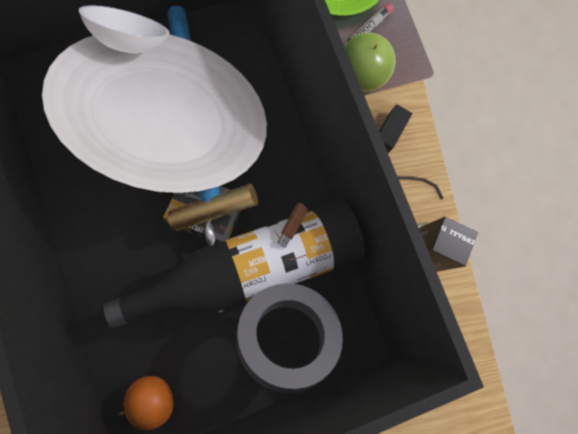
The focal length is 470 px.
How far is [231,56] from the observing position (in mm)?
710

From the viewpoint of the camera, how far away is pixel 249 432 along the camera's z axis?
0.53m

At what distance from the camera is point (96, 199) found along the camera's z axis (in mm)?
645

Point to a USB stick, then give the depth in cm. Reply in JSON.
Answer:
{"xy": [292, 225], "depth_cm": 52.9}

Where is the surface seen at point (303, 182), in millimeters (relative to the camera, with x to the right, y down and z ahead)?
(20, -49, 686)

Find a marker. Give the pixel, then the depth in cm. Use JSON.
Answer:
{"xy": [374, 20], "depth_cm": 73.7}

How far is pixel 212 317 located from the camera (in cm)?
63.5

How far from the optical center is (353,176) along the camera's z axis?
21.99 inches

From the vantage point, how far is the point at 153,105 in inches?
22.46

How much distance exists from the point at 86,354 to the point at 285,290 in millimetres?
280

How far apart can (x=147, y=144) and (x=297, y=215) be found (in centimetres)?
18.9

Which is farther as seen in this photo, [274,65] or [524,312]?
[524,312]

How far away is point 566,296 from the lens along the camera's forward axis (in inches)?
58.43

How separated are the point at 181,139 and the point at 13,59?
1.043 feet

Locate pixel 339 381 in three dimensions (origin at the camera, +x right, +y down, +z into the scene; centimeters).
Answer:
(6.5, 21.5, 61.8)

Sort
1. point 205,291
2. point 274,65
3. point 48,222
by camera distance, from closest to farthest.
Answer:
point 205,291 → point 48,222 → point 274,65

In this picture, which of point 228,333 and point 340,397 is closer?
point 340,397

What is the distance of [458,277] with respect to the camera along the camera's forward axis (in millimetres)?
692

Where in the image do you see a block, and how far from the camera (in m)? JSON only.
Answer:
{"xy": [394, 126], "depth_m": 0.689}

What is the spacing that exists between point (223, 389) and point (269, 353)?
7.6cm
